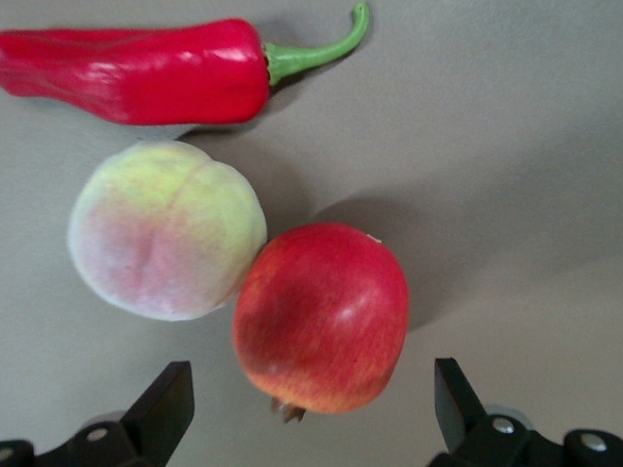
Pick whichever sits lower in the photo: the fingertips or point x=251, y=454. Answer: point x=251, y=454
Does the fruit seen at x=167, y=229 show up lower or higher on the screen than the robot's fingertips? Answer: higher
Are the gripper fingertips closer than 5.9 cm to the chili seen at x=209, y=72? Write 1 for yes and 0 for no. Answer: 0
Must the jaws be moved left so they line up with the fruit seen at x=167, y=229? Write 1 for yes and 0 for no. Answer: 1
